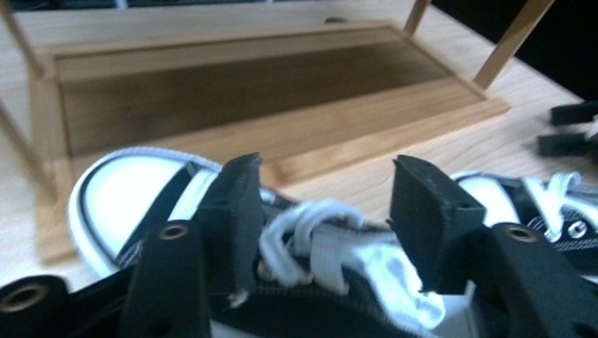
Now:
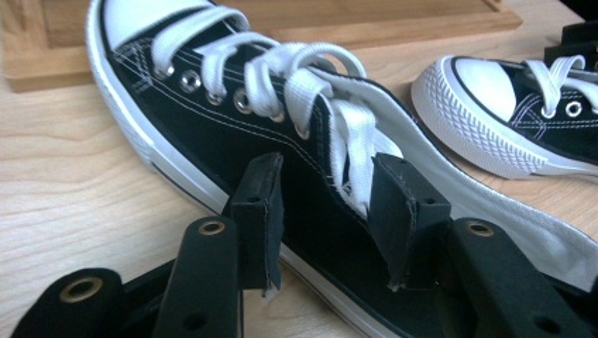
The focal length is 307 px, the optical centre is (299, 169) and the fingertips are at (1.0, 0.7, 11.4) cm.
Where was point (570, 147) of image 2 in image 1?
[581, 265]
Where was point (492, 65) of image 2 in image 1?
[492, 184]
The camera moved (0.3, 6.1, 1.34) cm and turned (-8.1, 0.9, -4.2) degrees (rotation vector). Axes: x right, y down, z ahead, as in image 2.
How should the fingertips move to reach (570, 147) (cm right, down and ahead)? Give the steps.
In image 1: (581, 265)
Lens distortion: small
With the camera's turn undone = (581, 265) rotated by (8.1, -0.9, 4.2) degrees = (556, 237)
Shift in y = 237 - 147 = 90 px
Pixels from centre = 237 - 169 = 68 px
Depth = (focal length * move down - pixels from centre * move ahead) / shift = (307 * 6.1 - 68 * 1.34) / 90 = (1872.7 - 91.12) / 90 = 1781.58 / 90 = 19.8 cm
Right of the camera ≈ 17.7 cm
Down from the camera ≈ -1.4 cm
From the fingertips = (right, down, depth) - fingertips = (17.7, -1.4, 19.8) - (1.0, 0.7, 11.4) = (16.7, -2.1, 8.4) cm
Between the fingers? no
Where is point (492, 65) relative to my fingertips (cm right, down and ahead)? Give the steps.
In image 1: (492, 184)
Lens distortion: small
With the camera's turn undone = (492, 184) rotated by (8.1, -0.9, 4.2) degrees = (485, 154)
Shift in y = 154 - 65 = 89 px
Pixels from centre = 154 - 169 = -15 px
Depth = (focal length * move down - pixels from centre * move ahead) / shift = (307 * 6.1 - (-15) * 1.34) / 89 = (1872.7 - (-20.1)) / 89 = 1892.8 / 89 = 21.3 cm
Right of the camera ≈ 13.6 cm
Down from the camera ≈ -7.3 cm
From the fingertips = (right, down, depth) - fingertips = (13.6, -7.3, 21.3) - (1.0, 0.7, 11.4) = (12.6, -8.0, 9.9) cm
Between the fingers? no
